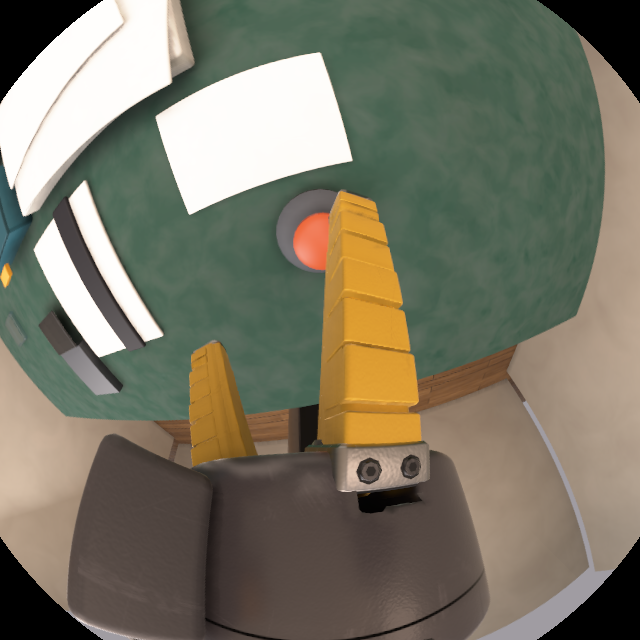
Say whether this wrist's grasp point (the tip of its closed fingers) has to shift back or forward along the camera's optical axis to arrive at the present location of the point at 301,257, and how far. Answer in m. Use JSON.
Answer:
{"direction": "forward", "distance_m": 0.059}

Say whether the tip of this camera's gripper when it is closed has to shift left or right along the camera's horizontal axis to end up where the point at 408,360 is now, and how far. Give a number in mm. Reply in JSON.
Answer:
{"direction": "right", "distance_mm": 25}

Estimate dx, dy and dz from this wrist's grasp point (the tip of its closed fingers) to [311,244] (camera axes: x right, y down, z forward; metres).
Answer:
(-0.001, -0.067, 0.051)

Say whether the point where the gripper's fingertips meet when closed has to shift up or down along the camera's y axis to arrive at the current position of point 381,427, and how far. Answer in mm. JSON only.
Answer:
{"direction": "down", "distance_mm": 17}

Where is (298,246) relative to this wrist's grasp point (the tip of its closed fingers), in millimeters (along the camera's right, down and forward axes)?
(-12, -66, 52)

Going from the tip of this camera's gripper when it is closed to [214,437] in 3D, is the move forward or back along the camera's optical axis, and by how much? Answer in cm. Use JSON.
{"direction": "back", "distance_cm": 6.0}

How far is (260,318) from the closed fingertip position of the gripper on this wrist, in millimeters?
170

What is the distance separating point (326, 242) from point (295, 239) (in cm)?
2.7

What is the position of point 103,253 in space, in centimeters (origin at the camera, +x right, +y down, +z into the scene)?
(-29.1, -8.9, 20.8)

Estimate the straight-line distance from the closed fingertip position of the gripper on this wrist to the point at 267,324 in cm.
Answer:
17.3

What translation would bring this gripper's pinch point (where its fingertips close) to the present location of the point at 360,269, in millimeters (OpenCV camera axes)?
(17, -16, -82)

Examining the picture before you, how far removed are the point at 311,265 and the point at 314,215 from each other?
0.045m

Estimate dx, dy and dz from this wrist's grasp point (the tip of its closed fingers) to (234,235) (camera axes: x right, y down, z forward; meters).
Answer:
(-0.087, -0.094, 0.089)

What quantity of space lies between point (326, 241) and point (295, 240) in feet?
0.087

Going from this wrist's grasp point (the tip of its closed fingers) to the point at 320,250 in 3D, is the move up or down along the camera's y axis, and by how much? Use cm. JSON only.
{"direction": "up", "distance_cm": 6.2}

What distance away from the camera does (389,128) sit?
17.1 centimetres

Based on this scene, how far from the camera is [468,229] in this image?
0.236m

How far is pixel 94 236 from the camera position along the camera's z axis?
19.1cm

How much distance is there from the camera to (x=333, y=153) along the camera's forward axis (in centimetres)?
18.5

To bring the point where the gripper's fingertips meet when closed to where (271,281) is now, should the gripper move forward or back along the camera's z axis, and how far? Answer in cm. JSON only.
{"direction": "forward", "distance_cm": 12.5}
